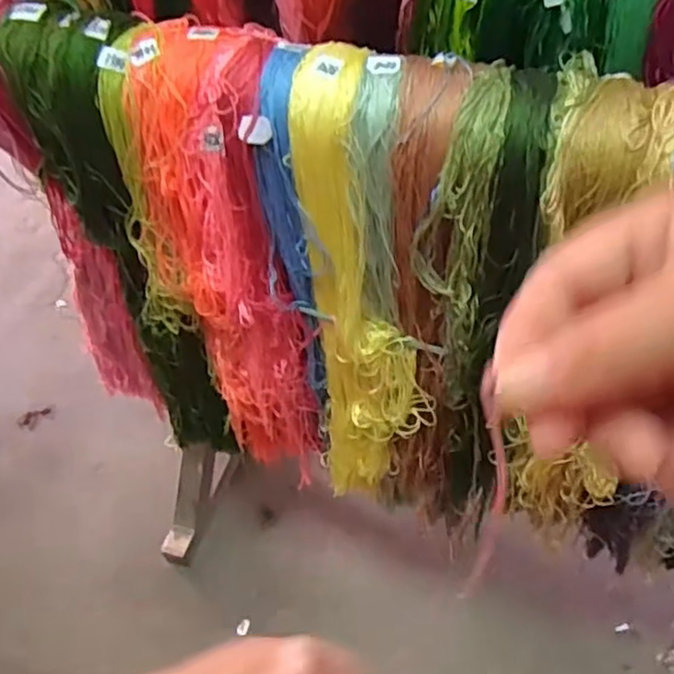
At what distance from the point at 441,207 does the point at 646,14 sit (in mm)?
251

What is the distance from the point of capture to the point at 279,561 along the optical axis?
4.289ft

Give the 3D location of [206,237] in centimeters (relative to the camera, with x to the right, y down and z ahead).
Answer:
(-11.5, -8.9, 59.0)

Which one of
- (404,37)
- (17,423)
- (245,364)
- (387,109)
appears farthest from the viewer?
(17,423)

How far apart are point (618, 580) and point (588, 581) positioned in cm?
5.5

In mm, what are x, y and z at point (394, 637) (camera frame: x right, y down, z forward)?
(98, 513, 1133)

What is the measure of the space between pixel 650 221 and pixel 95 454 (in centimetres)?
146.9

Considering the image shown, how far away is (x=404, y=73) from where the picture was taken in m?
0.486

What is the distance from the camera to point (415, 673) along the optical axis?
3.627 ft

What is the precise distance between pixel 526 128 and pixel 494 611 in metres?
0.975

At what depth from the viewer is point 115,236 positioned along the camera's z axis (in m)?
0.662

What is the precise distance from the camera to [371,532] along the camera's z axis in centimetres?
121.0

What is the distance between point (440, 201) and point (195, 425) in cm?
55.2

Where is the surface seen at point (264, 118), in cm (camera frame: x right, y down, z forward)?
(-5.5, -16.6, 50.3)

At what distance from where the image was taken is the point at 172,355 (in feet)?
2.607

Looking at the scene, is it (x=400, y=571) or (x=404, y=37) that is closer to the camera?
(x=404, y=37)

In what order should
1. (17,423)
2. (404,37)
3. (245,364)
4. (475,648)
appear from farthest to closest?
(17,423), (475,648), (245,364), (404,37)

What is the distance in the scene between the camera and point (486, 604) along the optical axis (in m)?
1.185

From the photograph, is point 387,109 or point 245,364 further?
point 245,364

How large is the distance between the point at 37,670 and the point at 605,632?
1034 mm

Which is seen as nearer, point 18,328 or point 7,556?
point 7,556

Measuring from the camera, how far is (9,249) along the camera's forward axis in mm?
1833

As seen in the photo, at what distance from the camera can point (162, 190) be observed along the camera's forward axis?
56.4 centimetres
